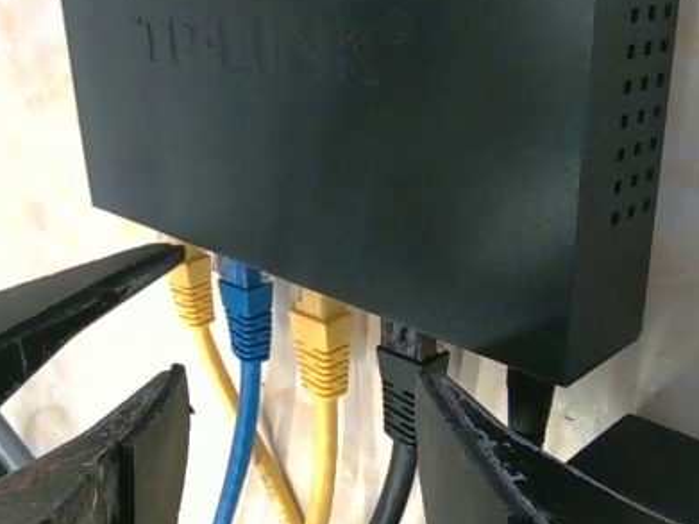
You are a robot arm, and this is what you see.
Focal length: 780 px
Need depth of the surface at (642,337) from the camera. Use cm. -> 13.8 cm
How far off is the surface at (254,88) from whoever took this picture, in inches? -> 6.2 in
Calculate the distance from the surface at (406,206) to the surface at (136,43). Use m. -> 0.089 m
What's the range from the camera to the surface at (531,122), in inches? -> 4.5 in
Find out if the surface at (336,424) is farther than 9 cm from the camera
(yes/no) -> yes
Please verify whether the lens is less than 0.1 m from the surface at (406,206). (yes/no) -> no
